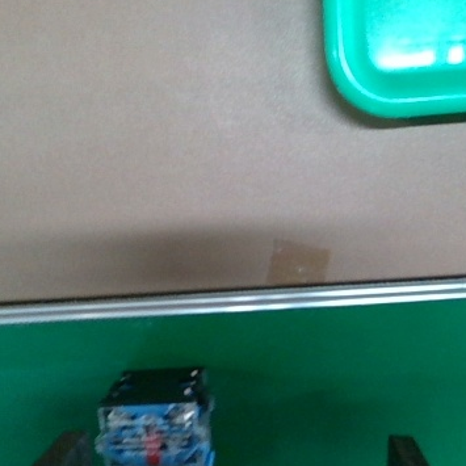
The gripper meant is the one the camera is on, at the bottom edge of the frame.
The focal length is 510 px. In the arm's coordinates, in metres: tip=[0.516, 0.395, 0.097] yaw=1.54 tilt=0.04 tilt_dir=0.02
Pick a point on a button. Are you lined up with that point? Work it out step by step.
Button: pixel (155, 452)
Where the gripper would land: (247, 402)
Offset right in the picture ~ -0.029 m
Offset up in the picture ~ -0.002 m
Picture right, in the arm's axes = (cos(yaw), sin(yaw)) = (cos(1.54), sin(1.54)) = (0.031, 1.000)
Picture up, in the arm's axes = (-sin(yaw), cos(yaw)) = (-1.000, 0.031)
Move = offset right * picture right + offset up * picture up = -0.029 * (0.031, 1.000) + (-0.002) * (-1.000, 0.031) = (0.001, -0.029) m
New position = tip + move = (0.516, 0.395) + (0.001, -0.029) = (0.517, 0.366) m
Distance to move = sqrt(0.001**2 + (-0.029)**2) = 0.029 m
Lined up (within 0.02 m)? 0.029 >= 0.02, so no
